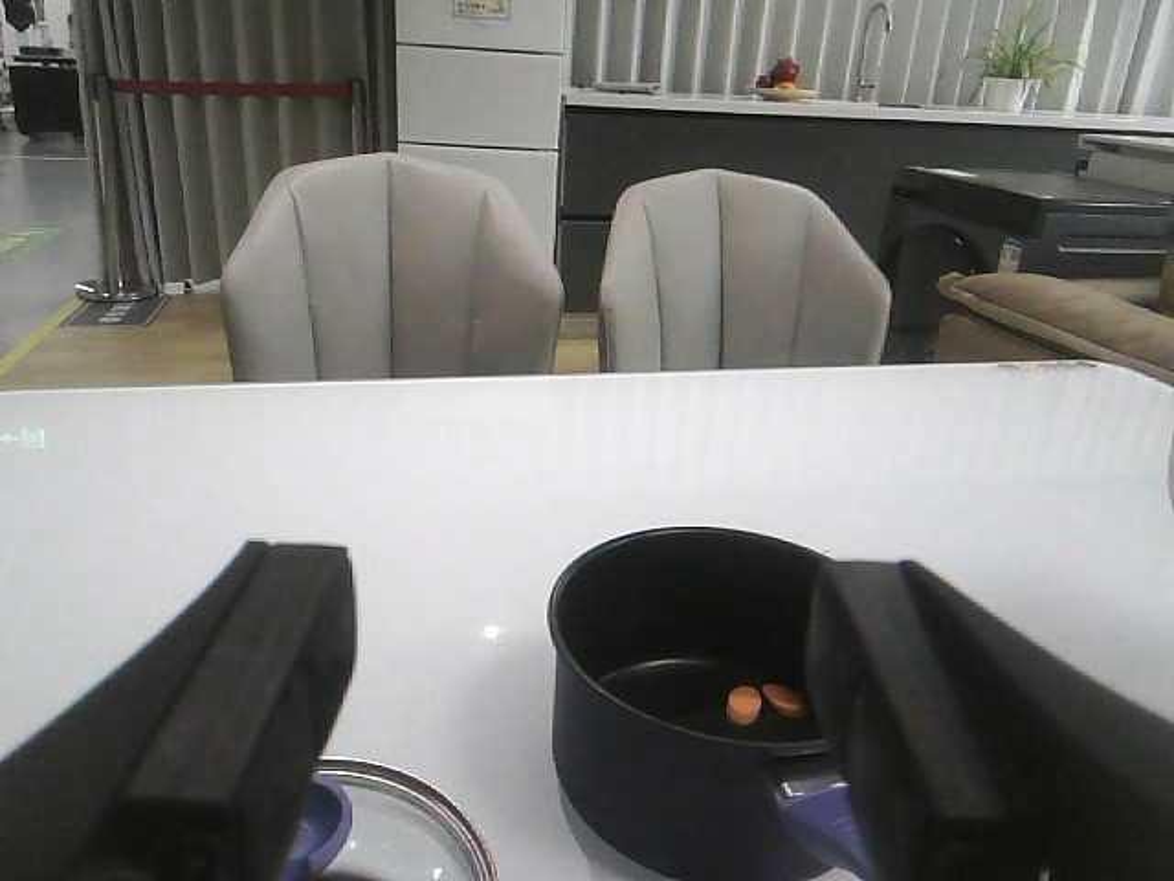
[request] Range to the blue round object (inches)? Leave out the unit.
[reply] 13.5
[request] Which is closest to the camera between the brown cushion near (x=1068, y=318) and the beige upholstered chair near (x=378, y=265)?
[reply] beige upholstered chair
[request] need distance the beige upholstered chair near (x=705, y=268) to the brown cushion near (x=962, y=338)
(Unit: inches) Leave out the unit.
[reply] 29.0
